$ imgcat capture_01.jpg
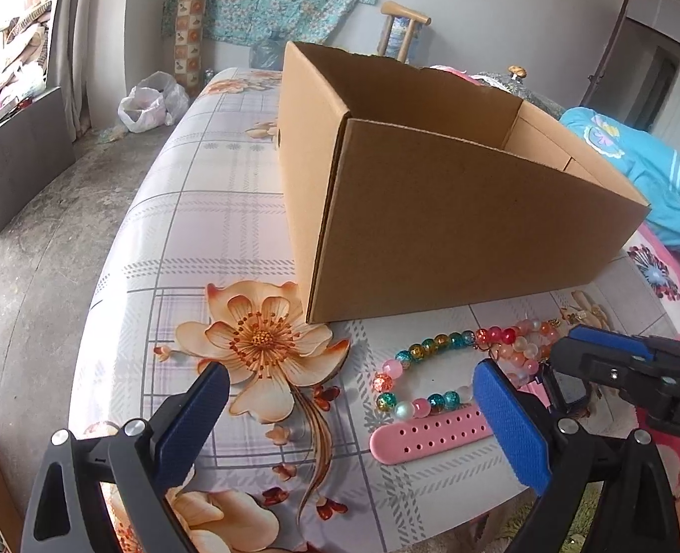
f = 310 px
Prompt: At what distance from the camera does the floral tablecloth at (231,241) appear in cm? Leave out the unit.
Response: 19.3

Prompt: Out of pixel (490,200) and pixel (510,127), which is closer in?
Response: pixel (490,200)

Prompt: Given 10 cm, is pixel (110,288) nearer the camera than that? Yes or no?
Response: no

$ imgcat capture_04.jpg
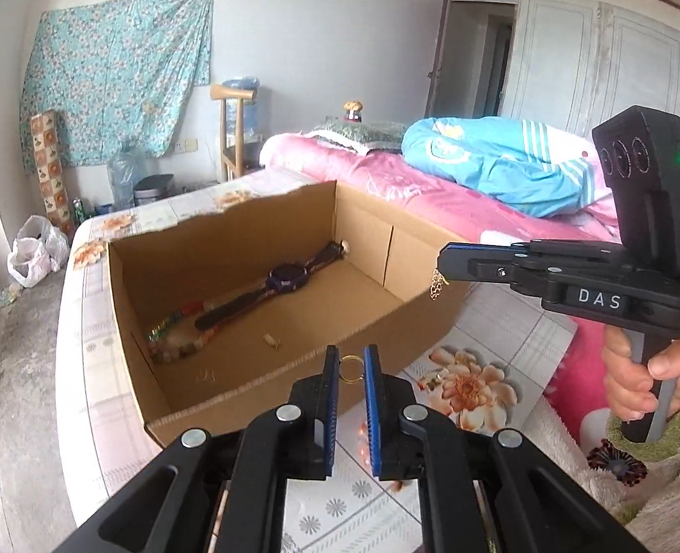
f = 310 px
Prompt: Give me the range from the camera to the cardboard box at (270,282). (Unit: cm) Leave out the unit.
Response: 37.0

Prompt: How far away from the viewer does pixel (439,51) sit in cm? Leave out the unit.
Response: 192.2

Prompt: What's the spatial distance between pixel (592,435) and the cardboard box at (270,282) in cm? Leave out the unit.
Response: 51.0

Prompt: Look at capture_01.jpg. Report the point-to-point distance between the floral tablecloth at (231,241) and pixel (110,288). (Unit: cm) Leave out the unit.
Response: 8.8

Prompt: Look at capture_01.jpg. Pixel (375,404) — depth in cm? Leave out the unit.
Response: 14.3

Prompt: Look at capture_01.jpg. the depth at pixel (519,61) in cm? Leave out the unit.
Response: 167.9

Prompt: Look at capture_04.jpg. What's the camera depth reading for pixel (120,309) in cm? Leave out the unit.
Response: 18.4

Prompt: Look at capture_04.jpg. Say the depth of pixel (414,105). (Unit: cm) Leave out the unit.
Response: 263.9

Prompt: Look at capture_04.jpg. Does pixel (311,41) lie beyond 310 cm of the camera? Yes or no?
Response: no

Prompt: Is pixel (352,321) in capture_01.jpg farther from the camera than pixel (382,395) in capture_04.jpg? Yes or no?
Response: yes

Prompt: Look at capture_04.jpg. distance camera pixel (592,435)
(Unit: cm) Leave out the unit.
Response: 28.5

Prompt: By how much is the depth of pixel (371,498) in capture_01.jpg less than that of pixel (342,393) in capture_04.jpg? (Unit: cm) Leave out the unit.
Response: 11.9

